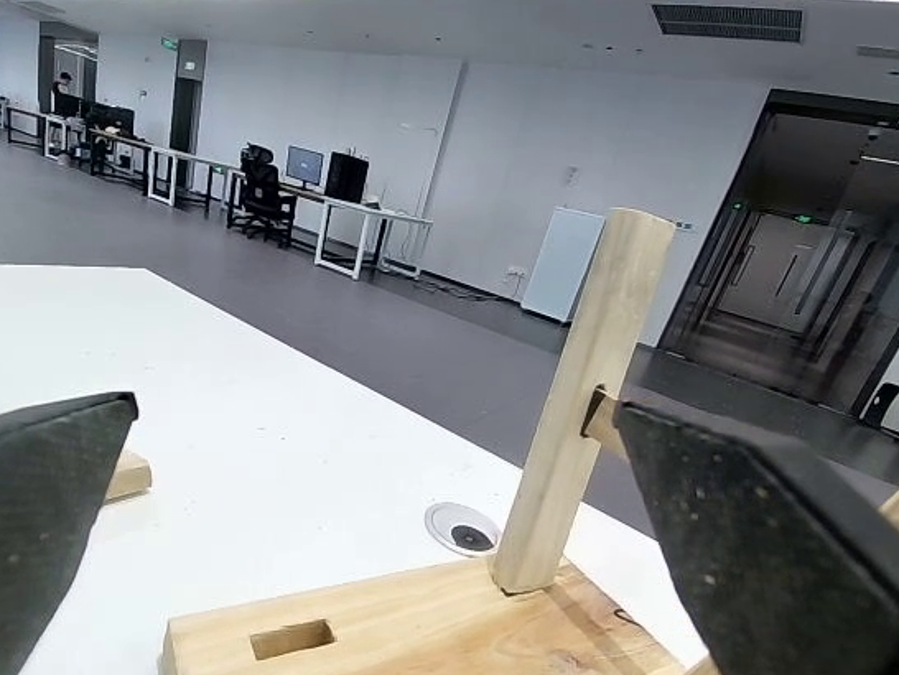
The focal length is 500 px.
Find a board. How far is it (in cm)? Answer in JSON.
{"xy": [417, 659], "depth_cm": 21.9}
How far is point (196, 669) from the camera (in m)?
0.189
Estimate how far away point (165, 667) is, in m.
0.201
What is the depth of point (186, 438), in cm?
37.5
